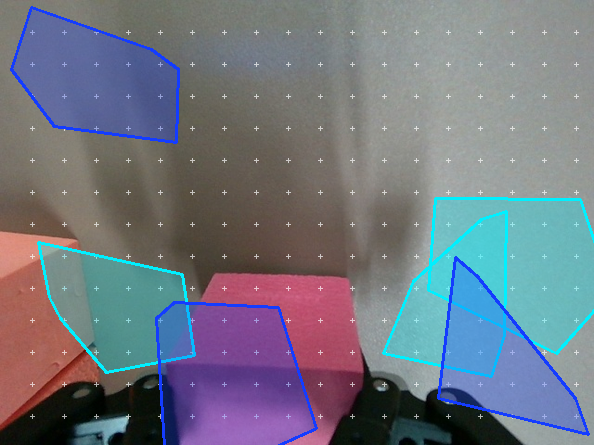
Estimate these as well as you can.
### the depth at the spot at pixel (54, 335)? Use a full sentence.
The range from the camera to the spot at pixel (54, 335) is 16.8 centimetres.

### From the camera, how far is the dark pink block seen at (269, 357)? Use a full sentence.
Seen from the camera, the dark pink block seen at (269, 357) lies at a depth of 10.8 centimetres.

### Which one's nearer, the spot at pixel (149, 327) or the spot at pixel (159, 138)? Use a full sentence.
Between the spot at pixel (149, 327) and the spot at pixel (159, 138), the one that comes first in depth is the spot at pixel (159, 138).

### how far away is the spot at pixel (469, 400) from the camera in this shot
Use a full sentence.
From where the picture was taken, the spot at pixel (469, 400) is about 10.5 centimetres away.

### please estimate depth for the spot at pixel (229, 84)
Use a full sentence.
The estimated depth of the spot at pixel (229, 84) from the camera is 14.0 centimetres.

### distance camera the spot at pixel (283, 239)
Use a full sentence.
The camera is separated from the spot at pixel (283, 239) by 15.9 centimetres.

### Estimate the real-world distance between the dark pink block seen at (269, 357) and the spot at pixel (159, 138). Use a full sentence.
The dark pink block seen at (269, 357) and the spot at pixel (159, 138) are 10.1 centimetres apart.

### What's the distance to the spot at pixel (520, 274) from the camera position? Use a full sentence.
The camera sees the spot at pixel (520, 274) at a depth of 15.0 centimetres.

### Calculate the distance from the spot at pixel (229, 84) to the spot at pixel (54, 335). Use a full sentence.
In the real scene, the spot at pixel (229, 84) and the spot at pixel (54, 335) are separated by 14.1 centimetres, point to point.

